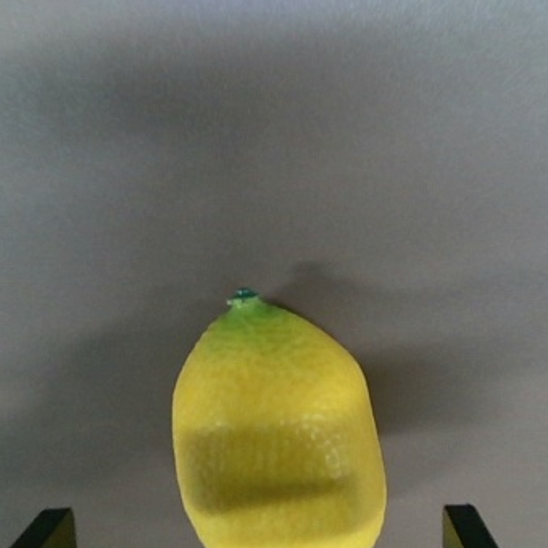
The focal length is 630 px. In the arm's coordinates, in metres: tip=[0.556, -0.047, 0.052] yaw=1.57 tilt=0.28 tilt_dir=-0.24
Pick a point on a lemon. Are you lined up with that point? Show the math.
Lemon: pixel (274, 431)
Spot straight below the gripper: (261, 510)
Offset right in the image ≈ 0.003 m
Offset up in the image ≈ 0.020 m
Image right, in the arm's axes = (cos(yaw), sin(yaw)) = (cos(1.57), sin(1.57)) = (0.001, 1.000)
Image up, in the arm's axes = (-sin(yaw), cos(yaw)) = (-1.000, 0.001)
Move = offset right · image right + offset up · image up = 0.003 · (0.001, 1.000) + 0.020 · (-1.000, 0.001) = (-0.020, 0.003) m
Goal = tip + move = (0.556, -0.047) + (-0.020, 0.003) = (0.536, -0.044) m
Distance to move = √((-0.020)² + 0.003²) = 0.02022 m
Lined up (within 0.02 m)? 0.02022 ≥ 0.02, so no
